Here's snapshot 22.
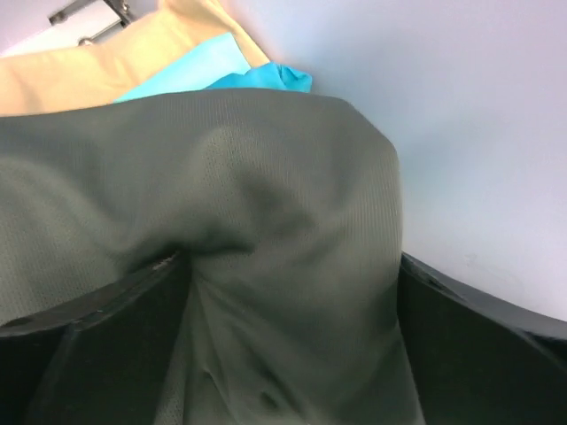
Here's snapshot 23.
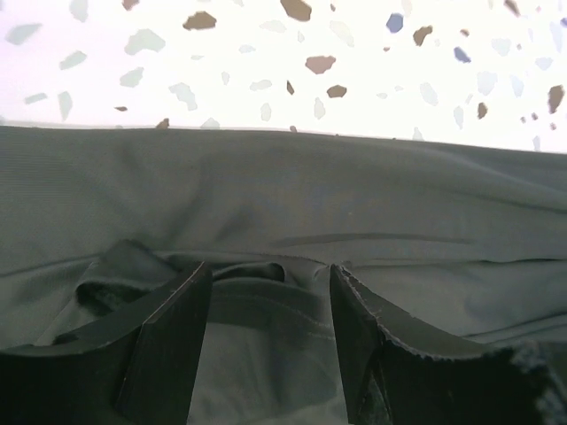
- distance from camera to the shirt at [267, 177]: 207 millimeters
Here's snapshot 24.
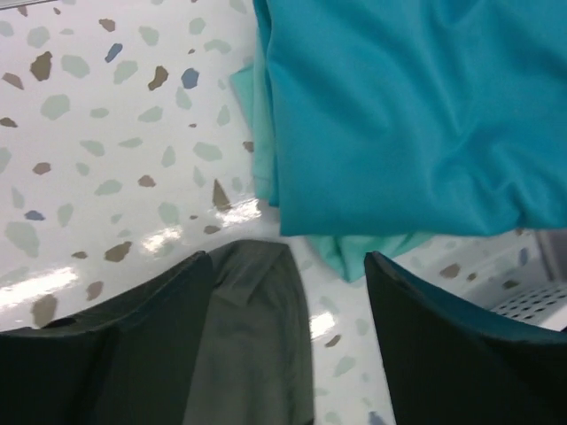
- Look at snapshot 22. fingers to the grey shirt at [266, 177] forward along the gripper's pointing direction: 9 millimeters
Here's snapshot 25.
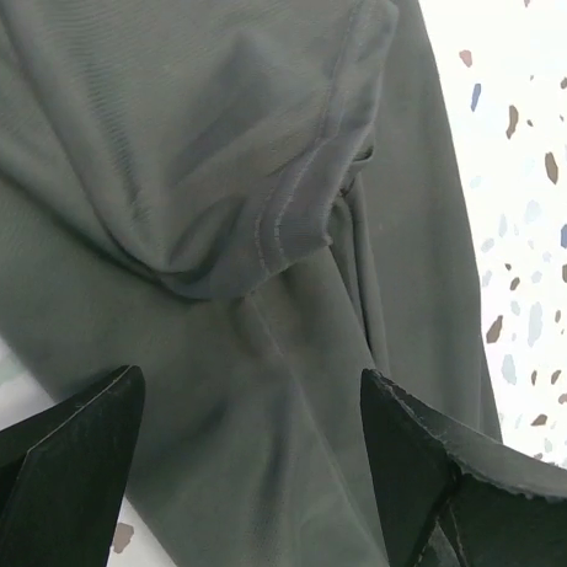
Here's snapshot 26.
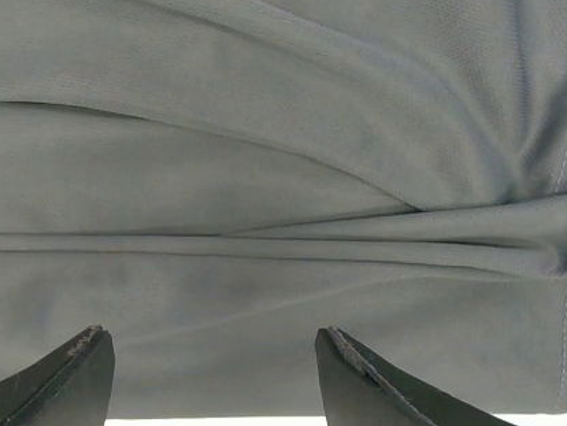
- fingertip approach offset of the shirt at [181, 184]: 77 millimeters
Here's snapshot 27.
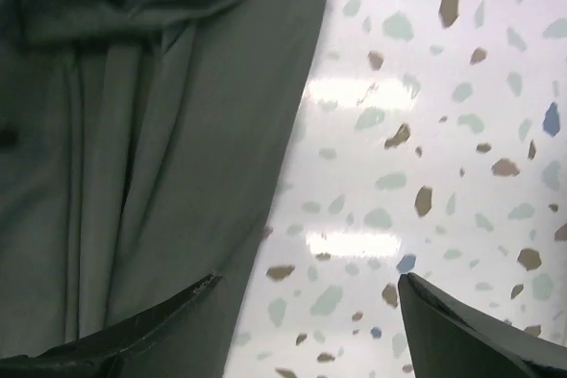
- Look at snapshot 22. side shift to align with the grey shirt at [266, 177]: left 7 millimeters
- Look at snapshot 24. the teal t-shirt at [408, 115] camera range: 212 millimeters
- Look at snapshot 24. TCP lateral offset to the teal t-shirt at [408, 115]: right 73 millimeters
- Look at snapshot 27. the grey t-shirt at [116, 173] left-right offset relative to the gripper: left 113 millimeters
